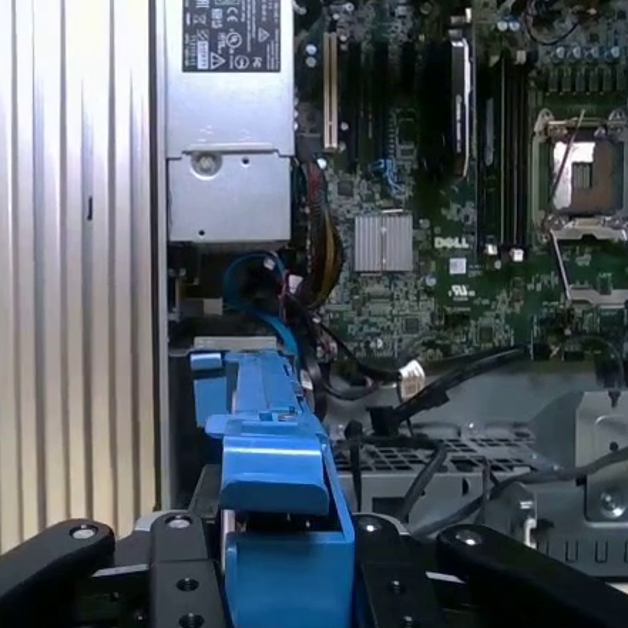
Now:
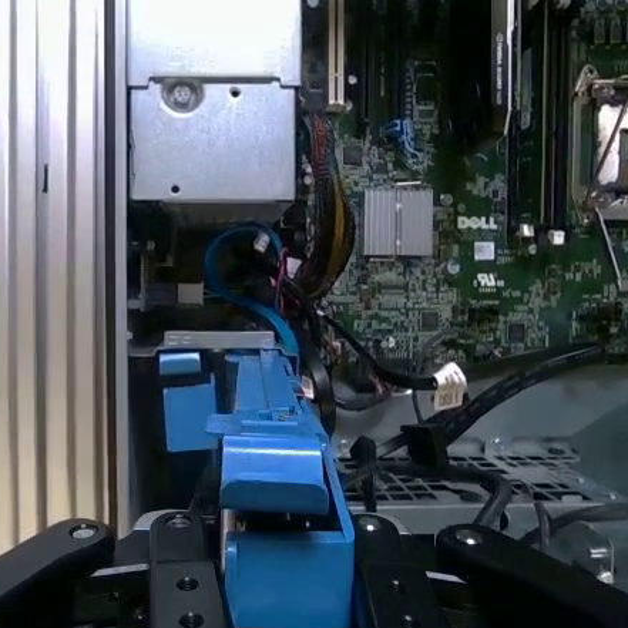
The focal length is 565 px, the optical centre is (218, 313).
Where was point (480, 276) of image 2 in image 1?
[454, 288]
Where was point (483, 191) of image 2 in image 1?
[456, 216]
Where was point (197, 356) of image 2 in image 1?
[219, 356]
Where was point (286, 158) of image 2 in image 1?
[284, 209]
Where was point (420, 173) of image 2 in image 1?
[402, 201]
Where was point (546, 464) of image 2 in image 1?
[510, 445]
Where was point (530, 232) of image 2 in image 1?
[494, 251]
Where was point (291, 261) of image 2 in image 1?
[293, 278]
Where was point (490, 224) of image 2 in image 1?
[462, 243]
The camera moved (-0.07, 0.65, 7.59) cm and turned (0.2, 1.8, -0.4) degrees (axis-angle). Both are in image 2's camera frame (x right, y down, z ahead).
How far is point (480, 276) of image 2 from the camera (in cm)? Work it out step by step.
Same point in image 1: (454, 288)
Lens distortion: small
Without the rotation = (454, 288) rotated by (-0.2, -1.8, 0.4) degrees = (434, 292)
Disparity in x = 434 − 480 = -46 px
Pixels from centre = 434 − 218 = 216 px
Depth = (focal length × move right − pixels from centre × move ahead) / disparity = (565 × (-0.07) − 216 × 7.59) / (-46) = (-39.55 − 1639.44) / (-46) = -1678.99 / (-46) = 36.5 cm
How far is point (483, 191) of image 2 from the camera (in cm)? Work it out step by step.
Same point in image 1: (456, 216)
Lens distortion: small
Without the rotation = (456, 216) rotated by (-0.2, -1.8, 0.4) degrees = (436, 221)
Disparity in x = 436 − 483 = -47 px
Pixels from centre = 436 − 218 = 218 px
Depth = (focal length × move right − pixels from centre × move ahead) / disparity = (565 × (-0.07) − 218 × 7.59) / (-47) = (-39.55 − 1654.62) / (-47) = -1694.17 / (-47) = 36.0 cm
